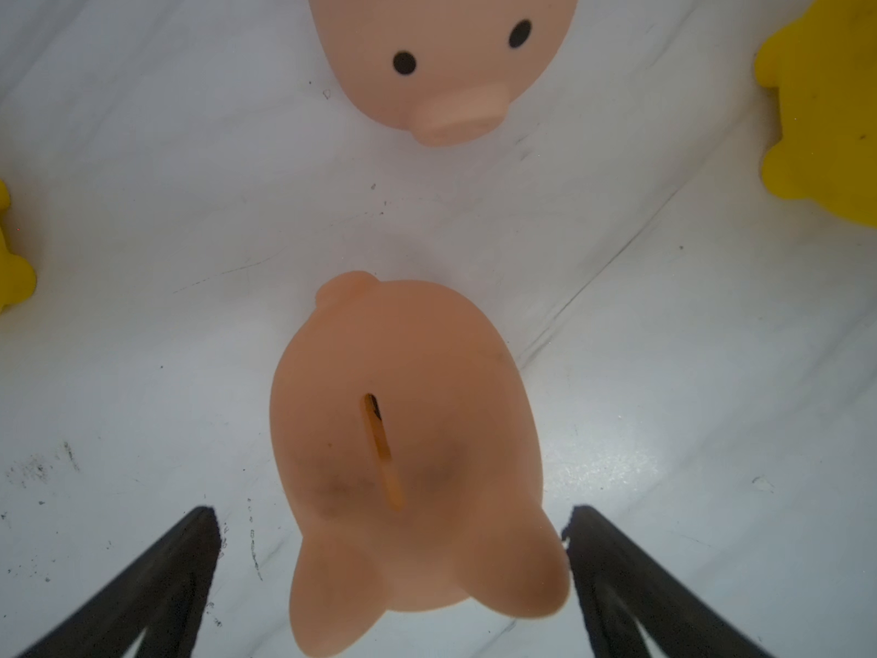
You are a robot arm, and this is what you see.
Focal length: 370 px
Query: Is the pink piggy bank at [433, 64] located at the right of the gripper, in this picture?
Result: Yes
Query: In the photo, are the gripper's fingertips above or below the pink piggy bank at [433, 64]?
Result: Below
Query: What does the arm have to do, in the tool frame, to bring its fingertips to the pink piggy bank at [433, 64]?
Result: Right by 1.2 cm, up by 10.3 cm, forward by 7.7 cm
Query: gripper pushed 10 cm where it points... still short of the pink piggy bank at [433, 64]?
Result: No
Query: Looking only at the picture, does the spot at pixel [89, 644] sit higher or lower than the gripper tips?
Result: Lower
